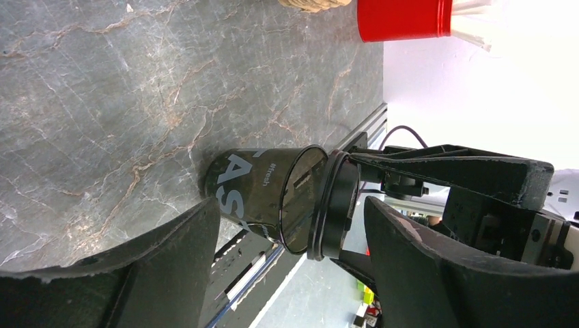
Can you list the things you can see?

Dark cylindrical container, black round lid-like piece, red container with white items, tan woven item, grey marbled surface, black gripper

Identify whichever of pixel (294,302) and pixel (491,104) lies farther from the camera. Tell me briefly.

It's pixel (491,104).

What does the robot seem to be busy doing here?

Handling a dark cylindrical container

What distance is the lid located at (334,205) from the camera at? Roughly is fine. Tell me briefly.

19 centimetres, roughly.

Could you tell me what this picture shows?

Black gripper fingers are near a dark cylinder with white lettering lying on its side on a grey marbled surface, with a red container of white items near the top.

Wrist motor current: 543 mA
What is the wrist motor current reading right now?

543 mA

